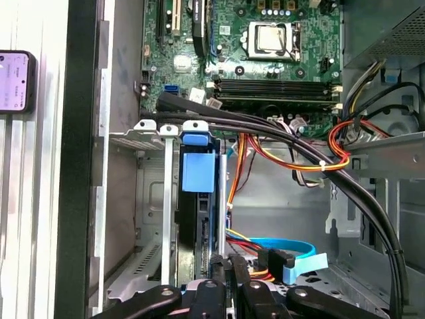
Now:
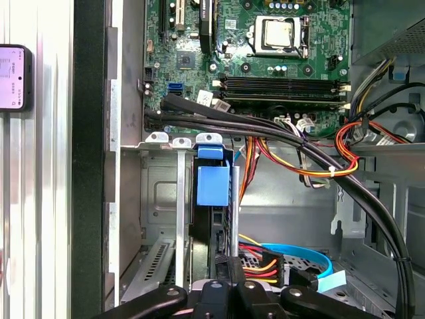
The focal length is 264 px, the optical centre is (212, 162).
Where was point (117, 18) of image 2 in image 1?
[109, 13]
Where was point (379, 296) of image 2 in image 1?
[375, 294]
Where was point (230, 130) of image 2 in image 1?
[222, 126]
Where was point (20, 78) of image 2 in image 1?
[24, 81]
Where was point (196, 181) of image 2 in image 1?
[181, 168]
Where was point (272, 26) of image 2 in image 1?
[265, 31]
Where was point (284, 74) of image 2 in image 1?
[277, 77]
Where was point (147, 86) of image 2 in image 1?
[144, 87]
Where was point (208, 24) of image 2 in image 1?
[201, 27]
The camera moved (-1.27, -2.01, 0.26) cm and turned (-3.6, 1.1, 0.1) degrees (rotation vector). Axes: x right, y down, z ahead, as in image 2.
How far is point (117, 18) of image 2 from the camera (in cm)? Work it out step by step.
Match in image 1: (109, 13)
Lens distortion: small
Corrected for the turn = (109, 13) rotated by (3.6, -1.1, -0.1) degrees = (99, -11)
Disparity in y = -11 - 18 = -29 px
Pixels from centre = -11 - 162 = -173 px
Depth = (focal length * move down - pixels from centre * move ahead) / disparity = (264 * (-2.01) - (-173) * 0.26) / (-29) = (-530.64 - (-44.98)) / (-29) = -485.66 / (-29) = 16.7 cm
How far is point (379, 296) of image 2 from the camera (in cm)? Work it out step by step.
Match in image 1: (375, 294)
Lens distortion: small
Corrected for the turn = (375, 294) rotated by (3.6, -1.1, -0.1) degrees = (364, 272)
Disparity in y = 272 - 296 = -24 px
Pixels from centre = 272 - 162 = 110 px
Depth = (focal length * move down - pixels from centre * move ahead) / disparity = (264 * (-2.01) - 110 * 0.26) / (-24) = (-530.64 - 28.6) / (-24) = -559.24 / (-24) = 23.3 cm
